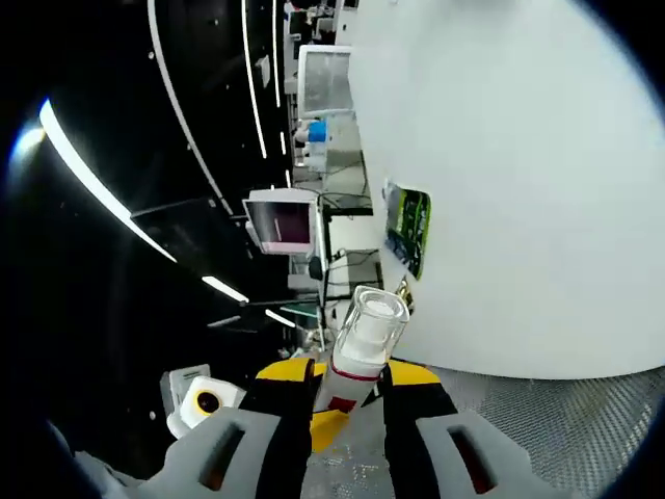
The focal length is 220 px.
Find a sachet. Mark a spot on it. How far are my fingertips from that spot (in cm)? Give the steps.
Where the fingertips would meet: at (364, 350), depth ≈ 12.8 cm
Sachet: at (408, 226), depth ≈ 29.8 cm
Ahead = object depth - fingertip depth = 29.8 - 12.8 = 17.0 cm
Right of the fingertips ≈ 7.7 cm
Down from the fingertips ≈ -10.4 cm
Total distance = sqrt(ahead^2 + right^2 + down^2) = sqrt(17.0^2 + 7.7^2 + (-10.4)^2) = 21.4 cm
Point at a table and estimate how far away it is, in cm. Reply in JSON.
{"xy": [530, 198], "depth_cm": 9.7}
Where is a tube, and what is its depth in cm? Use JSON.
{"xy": [361, 348], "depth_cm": 9.4}
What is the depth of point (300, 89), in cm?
83.8
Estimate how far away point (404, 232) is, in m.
0.32
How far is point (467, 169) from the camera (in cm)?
16.0
